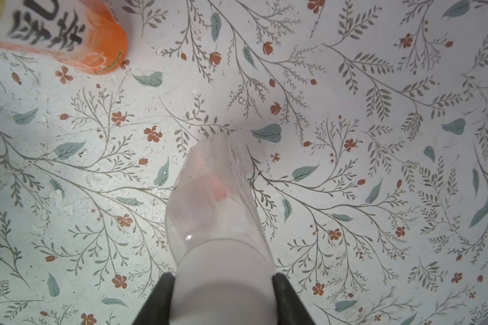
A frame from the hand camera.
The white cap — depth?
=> About 74 mm.
